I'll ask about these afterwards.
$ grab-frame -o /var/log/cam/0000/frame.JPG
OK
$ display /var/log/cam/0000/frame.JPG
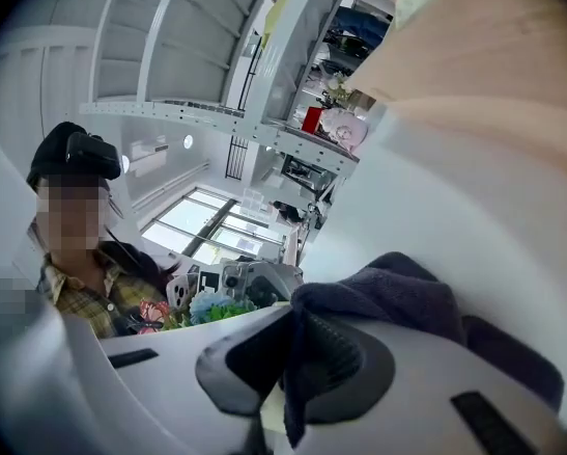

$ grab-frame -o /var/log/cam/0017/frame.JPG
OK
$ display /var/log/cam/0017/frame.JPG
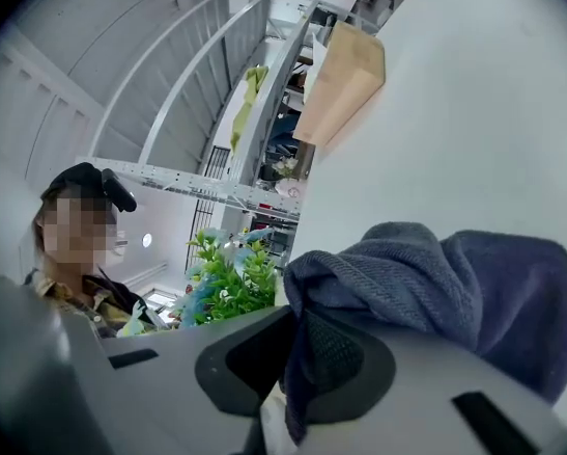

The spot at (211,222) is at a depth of 654.7 cm.
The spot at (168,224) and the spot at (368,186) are 715.2 cm apart.
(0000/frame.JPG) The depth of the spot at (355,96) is 45.9 cm.
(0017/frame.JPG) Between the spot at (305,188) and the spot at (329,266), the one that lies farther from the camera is the spot at (305,188).
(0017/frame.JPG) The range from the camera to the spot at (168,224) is 556.1 cm.
